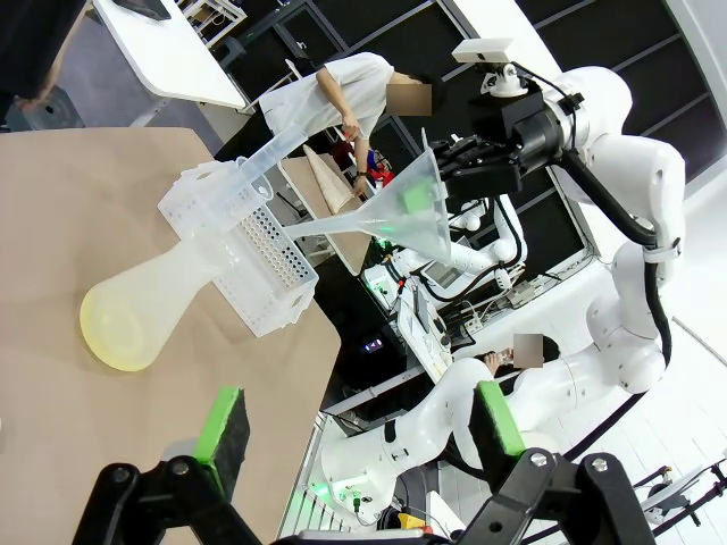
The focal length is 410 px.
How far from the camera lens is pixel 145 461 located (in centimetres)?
33.8

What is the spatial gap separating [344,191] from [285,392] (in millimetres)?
1934

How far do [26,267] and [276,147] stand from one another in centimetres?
37.3

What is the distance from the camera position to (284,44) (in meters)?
4.367

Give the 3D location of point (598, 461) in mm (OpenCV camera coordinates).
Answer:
(64, 50, 92)

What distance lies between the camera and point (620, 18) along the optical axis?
126.49 inches

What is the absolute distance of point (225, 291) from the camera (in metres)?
0.615

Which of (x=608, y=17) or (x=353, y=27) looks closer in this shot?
(x=608, y=17)

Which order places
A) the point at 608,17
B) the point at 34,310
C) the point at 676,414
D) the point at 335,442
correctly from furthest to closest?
the point at 608,17 → the point at 676,414 → the point at 335,442 → the point at 34,310

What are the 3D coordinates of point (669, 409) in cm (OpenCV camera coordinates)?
(203.9, 86.1, 208.5)

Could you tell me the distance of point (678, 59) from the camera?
10.539ft

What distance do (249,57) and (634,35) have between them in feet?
15.004

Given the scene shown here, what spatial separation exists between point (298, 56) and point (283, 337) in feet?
15.211

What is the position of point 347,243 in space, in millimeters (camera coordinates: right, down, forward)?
(-69, -167, 1899)

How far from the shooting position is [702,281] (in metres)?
2.699

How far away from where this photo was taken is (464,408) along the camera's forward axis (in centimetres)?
74.3

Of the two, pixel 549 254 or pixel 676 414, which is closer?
pixel 676 414

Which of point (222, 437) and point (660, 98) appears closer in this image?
point (222, 437)

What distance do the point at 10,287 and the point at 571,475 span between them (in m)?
0.440

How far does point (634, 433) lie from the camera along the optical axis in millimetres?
2148

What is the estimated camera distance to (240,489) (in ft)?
1.402

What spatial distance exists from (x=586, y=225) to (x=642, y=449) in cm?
284.3

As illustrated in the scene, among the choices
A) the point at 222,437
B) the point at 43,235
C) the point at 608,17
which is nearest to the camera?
the point at 222,437
